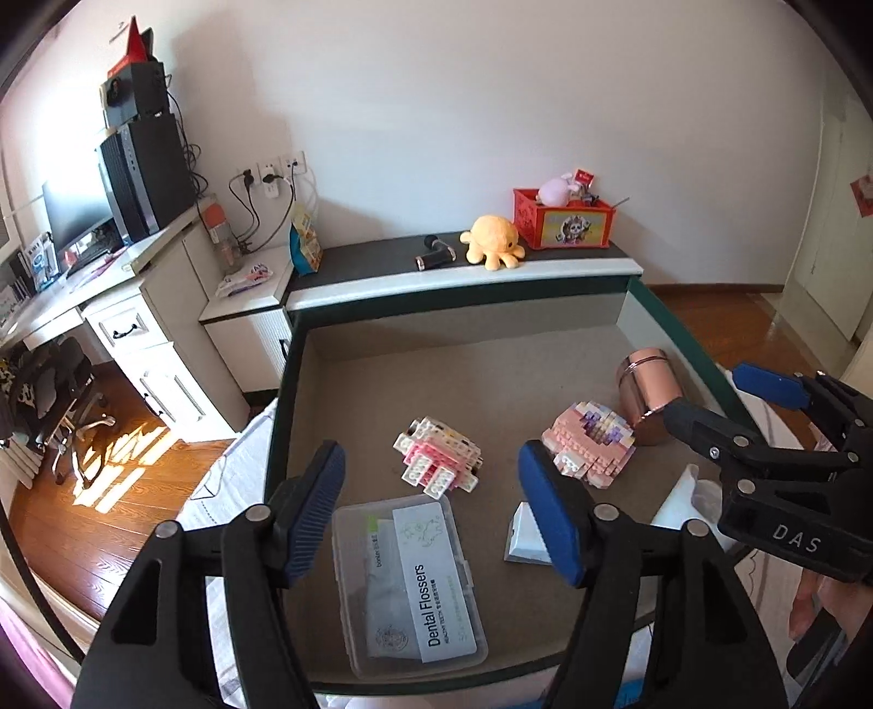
Q: Teleop here, how wide is the pink-and-white brick model located at (441, 458) so I can set the jaws? No need to be exact.
A: About 50 mm across.
Q: Let me know the depth of the pink-and-white brick model located at (441, 458). No need to be exact.
A: The pink-and-white brick model located at (441, 458) sits about 169 mm away.
